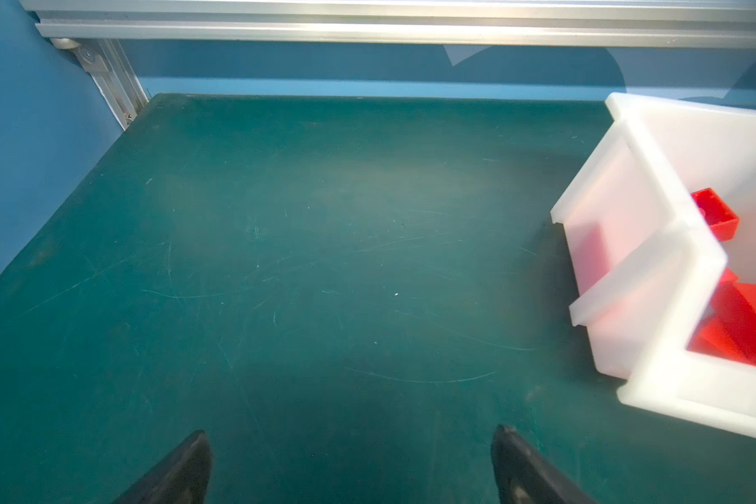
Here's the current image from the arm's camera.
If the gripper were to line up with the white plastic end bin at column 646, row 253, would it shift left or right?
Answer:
right
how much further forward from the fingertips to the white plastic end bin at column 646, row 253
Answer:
2.3 inches
